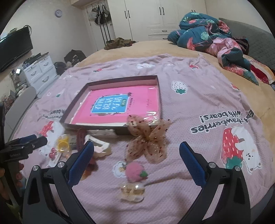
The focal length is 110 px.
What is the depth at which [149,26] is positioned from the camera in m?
1.85

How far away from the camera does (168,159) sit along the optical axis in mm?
189

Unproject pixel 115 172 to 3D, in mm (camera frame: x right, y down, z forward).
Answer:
(-44, 120, 189)

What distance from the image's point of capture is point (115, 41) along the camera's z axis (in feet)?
3.95

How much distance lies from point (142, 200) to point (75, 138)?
8.67 inches

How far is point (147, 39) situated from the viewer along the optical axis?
2100 mm

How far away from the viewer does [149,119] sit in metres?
0.28

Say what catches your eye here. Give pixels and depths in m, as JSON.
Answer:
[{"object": "pearly clip", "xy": [132, 191], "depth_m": 0.140}, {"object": "pink pompom", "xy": [134, 172], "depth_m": 0.160}, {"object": "dotted gauze bow", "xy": [147, 139], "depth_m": 0.209}]

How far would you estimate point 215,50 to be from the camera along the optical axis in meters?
0.60

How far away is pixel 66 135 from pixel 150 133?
263 millimetres

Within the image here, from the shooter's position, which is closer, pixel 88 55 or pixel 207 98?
pixel 207 98

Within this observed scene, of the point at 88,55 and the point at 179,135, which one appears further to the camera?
the point at 88,55

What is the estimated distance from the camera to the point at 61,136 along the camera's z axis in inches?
10.93

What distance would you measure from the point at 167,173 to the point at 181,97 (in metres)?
0.23

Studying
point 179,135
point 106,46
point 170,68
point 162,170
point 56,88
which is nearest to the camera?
point 162,170

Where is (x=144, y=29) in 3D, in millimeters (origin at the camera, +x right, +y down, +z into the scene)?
(177, -1985, 1920)

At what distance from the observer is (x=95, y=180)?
177 millimetres

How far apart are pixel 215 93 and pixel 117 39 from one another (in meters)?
1.44
